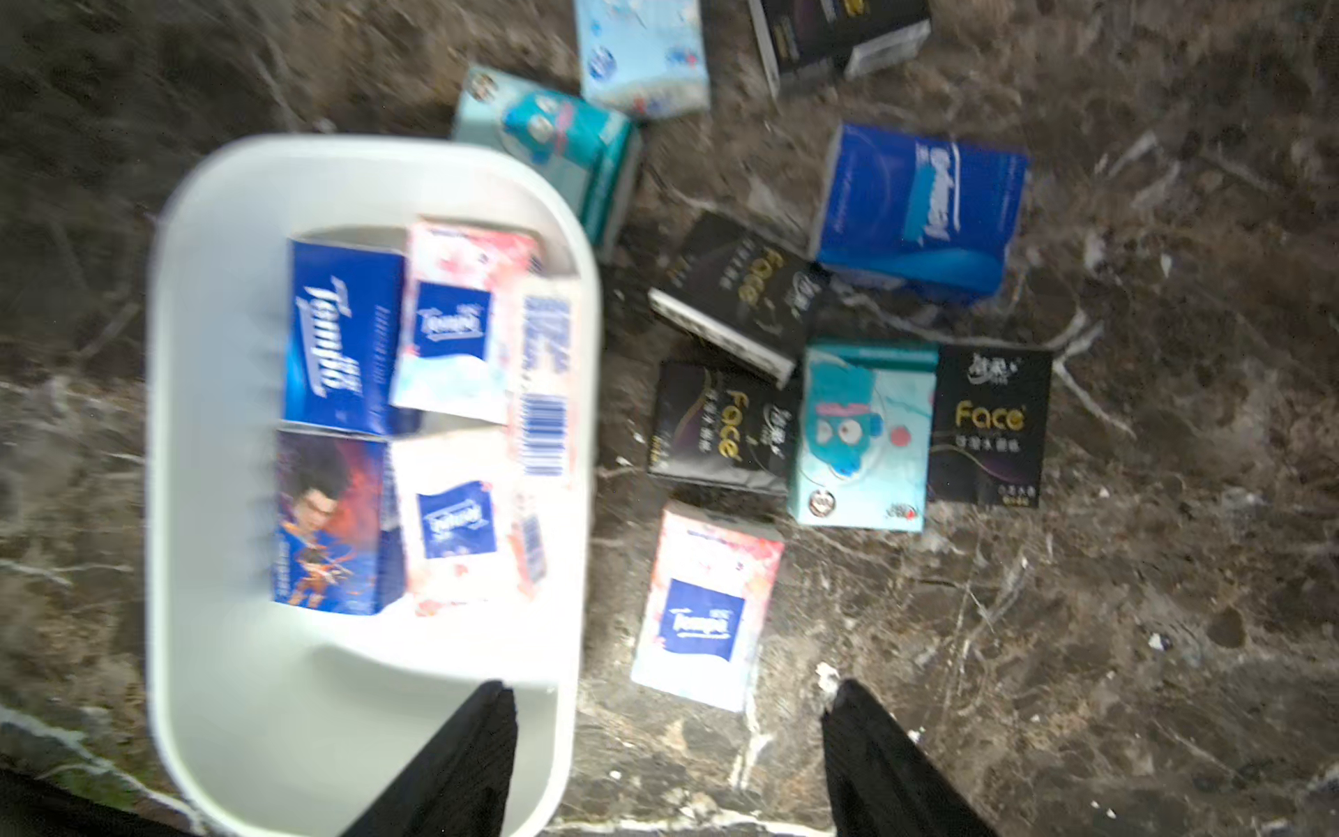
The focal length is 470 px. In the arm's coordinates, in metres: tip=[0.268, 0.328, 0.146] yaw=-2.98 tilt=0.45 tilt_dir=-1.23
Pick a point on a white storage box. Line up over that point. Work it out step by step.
White storage box: pixel (217, 363)
Spot straight below the gripper: (687, 550)
Error right in the image: about -0.187 m
Error up in the image: about 0.073 m
Image right, in the arm's axes = (cos(yaw), sin(yaw)) = (cos(-2.98), sin(-2.98)) = (-0.987, -0.161)
Image up, in the arm's axes = (-sin(yaw), cos(yaw)) = (0.161, -0.987)
Move = error right * image right + error up * image up = -0.187 * (-0.987, -0.161) + 0.073 * (0.161, -0.987) = (0.196, -0.042) m
Goal = tip + move = (0.268, 0.328) + (0.196, -0.042) = (0.464, 0.286) m
Distance to move = sqrt(0.196^2 + (-0.042)^2) = 0.200 m
Lined up before moving (within 0.02 m)? 0.200 >= 0.02, so no
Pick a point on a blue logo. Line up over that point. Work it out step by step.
Blue logo: pixel (706, 609)
Spot straight below the gripper: (687, 550)
Error right in the image: about 0.007 m
Error up in the image: about -0.023 m
Image right, in the arm's axes = (cos(yaw), sin(yaw)) = (cos(-2.98), sin(-2.98)) = (-0.987, -0.161)
Image up, in the arm's axes = (-sin(yaw), cos(yaw)) = (0.161, -0.987)
Move = error right * image right + error up * image up = 0.007 * (-0.987, -0.161) + (-0.023) * (0.161, -0.987) = (-0.011, 0.022) m
Goal = tip + move = (0.268, 0.328) + (-0.011, 0.022) = (0.257, 0.350) m
Distance to move = sqrt((-0.011)^2 + 0.022^2) = 0.025 m
Lined up before moving (within 0.02 m)? 0.025 >= 0.02, so no
